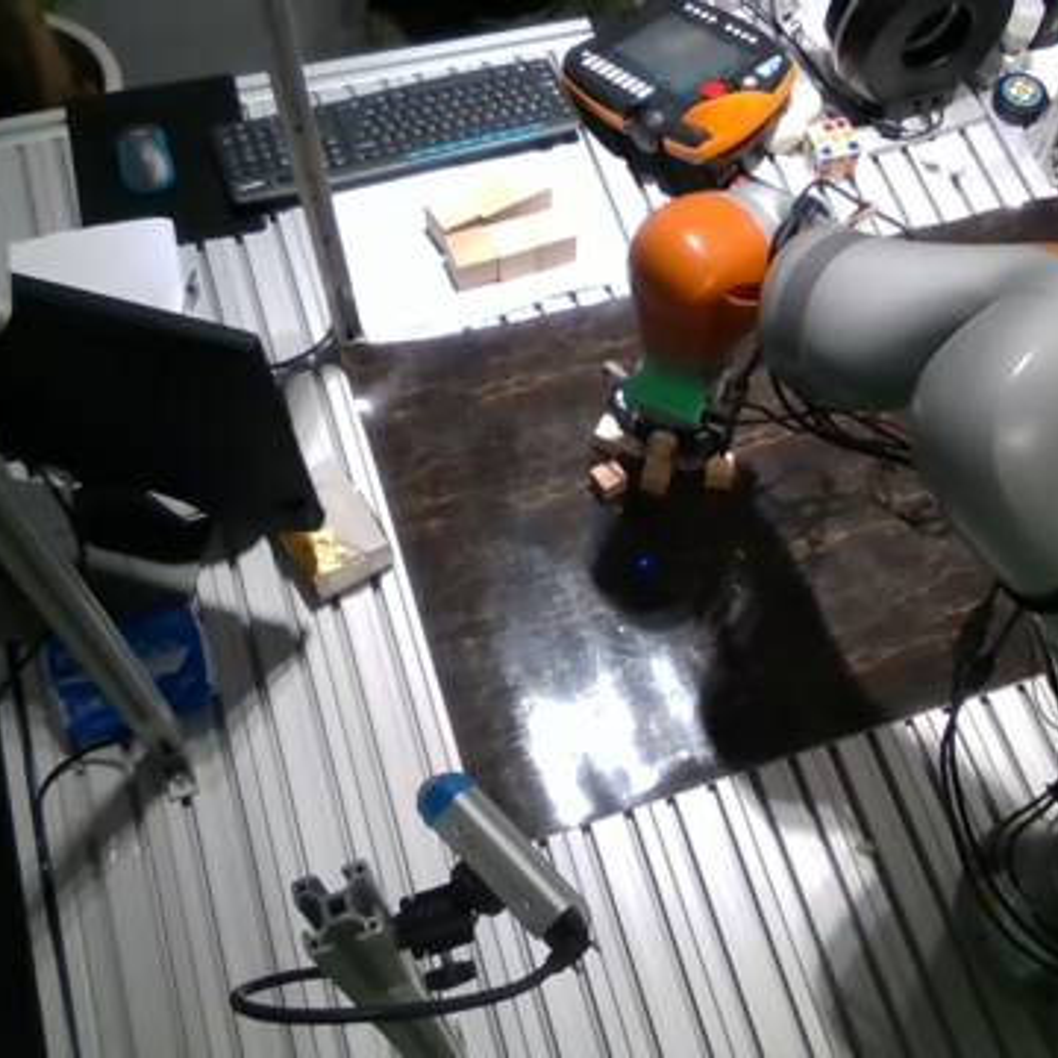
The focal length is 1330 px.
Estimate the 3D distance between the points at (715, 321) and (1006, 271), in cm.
29.0
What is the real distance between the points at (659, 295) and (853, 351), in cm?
22.3
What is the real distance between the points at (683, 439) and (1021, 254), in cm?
56.5
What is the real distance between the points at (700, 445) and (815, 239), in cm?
47.8
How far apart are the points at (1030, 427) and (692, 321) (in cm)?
39.1
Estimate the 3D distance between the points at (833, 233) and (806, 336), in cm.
9.4
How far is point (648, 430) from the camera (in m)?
1.430
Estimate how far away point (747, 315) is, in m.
1.138
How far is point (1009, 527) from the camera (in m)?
0.833
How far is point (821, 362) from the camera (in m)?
0.971
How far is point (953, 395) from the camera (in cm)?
82.7
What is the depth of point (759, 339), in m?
1.019
